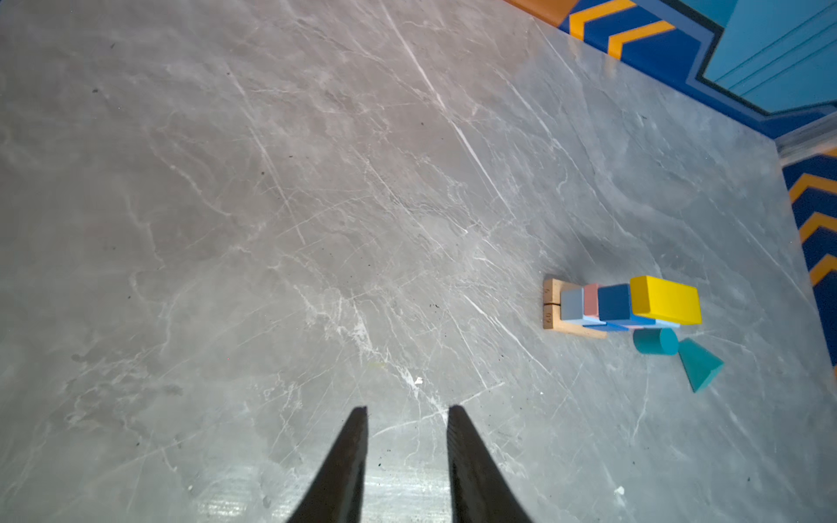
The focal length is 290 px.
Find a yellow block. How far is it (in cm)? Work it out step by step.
Pixel: (664, 300)
Edges: (662, 319), (670, 281)
Span in pixels = √((670 − 662)² + (319 − 281)²) = 39 px
True span ≈ 3.3 cm
Depth = focal length × true span / span in pixels = 290 × 3.3 / 39 = 24.5 cm
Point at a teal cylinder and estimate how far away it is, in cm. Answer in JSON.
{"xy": [652, 340], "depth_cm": 34.0}
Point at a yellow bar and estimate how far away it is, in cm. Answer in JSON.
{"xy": [617, 40], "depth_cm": 49.8}
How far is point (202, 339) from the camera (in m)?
0.23
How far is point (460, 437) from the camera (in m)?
0.08
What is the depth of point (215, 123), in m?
0.27
